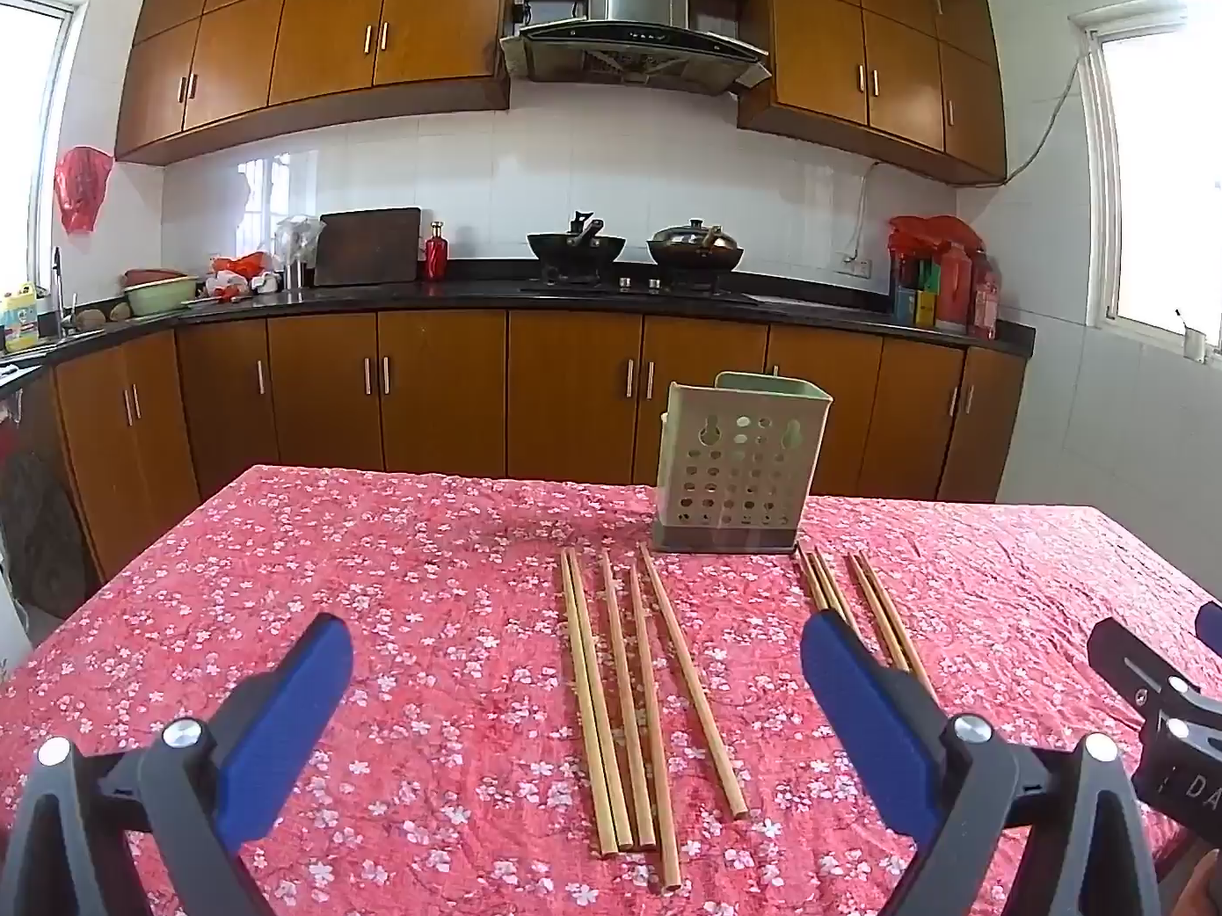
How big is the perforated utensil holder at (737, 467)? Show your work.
Physical span ≈ 15.8 cm
Edges: (732, 553), (751, 373)
Span in the image = √((751 − 732)² + (553 − 373)²) = 181 px
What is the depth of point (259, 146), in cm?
168.2
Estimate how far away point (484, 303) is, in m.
1.438
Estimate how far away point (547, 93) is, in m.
1.696
